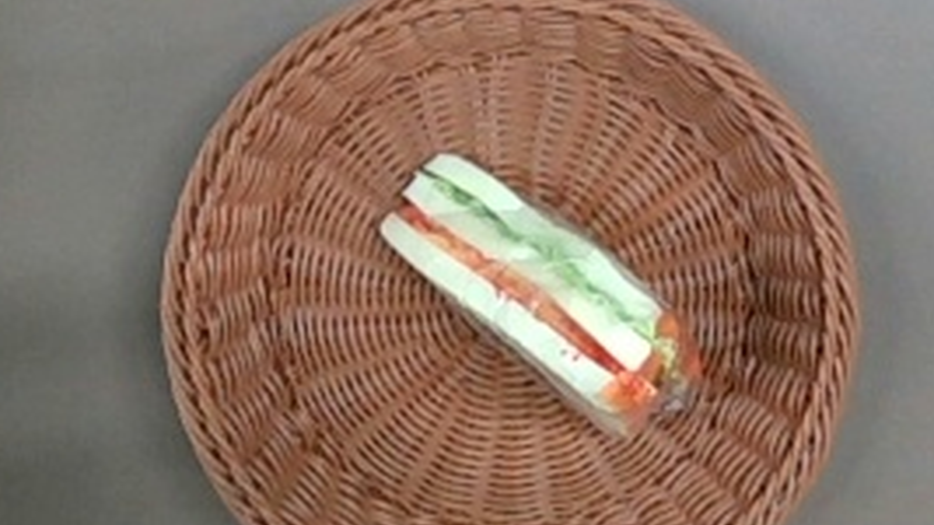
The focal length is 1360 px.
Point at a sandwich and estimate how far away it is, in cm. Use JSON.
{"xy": [543, 295], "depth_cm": 53.0}
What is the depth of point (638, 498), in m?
0.618
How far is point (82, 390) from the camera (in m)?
0.641
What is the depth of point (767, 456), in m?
0.589
